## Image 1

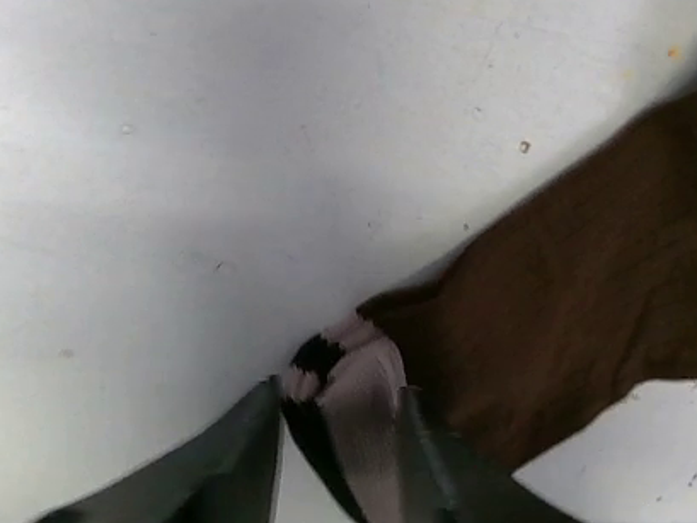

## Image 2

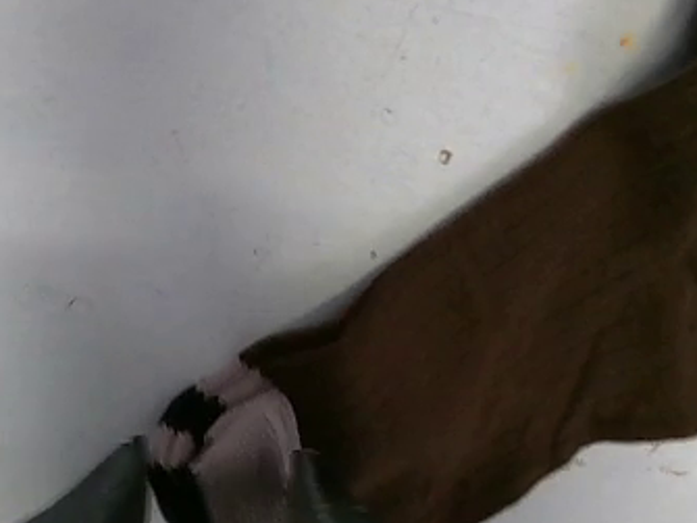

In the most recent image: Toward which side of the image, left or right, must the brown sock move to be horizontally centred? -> left
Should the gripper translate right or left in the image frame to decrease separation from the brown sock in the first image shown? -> right
